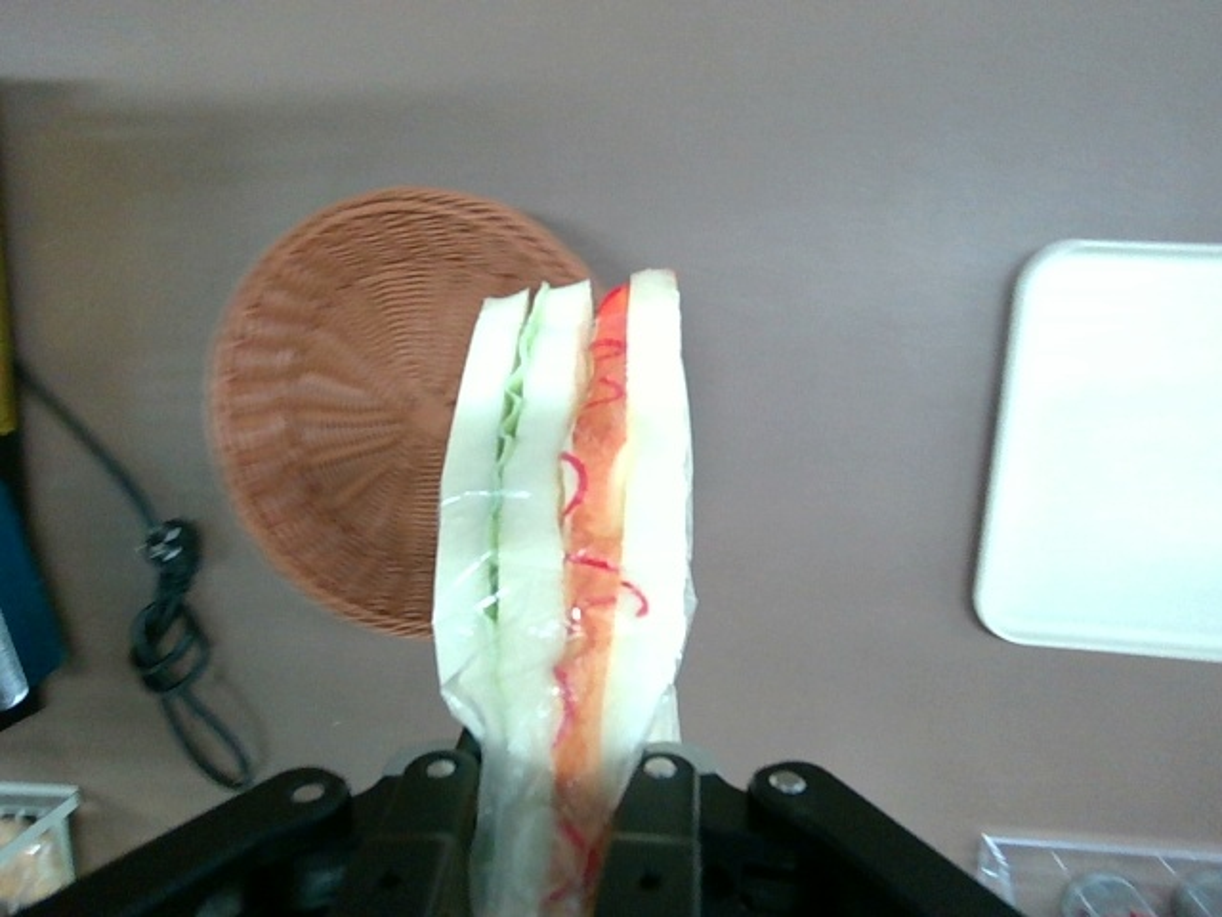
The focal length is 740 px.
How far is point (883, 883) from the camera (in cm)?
8.9
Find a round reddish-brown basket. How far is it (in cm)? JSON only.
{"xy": [346, 329], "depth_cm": 51.6}
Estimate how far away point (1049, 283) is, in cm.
46.7
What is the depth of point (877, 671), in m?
0.528
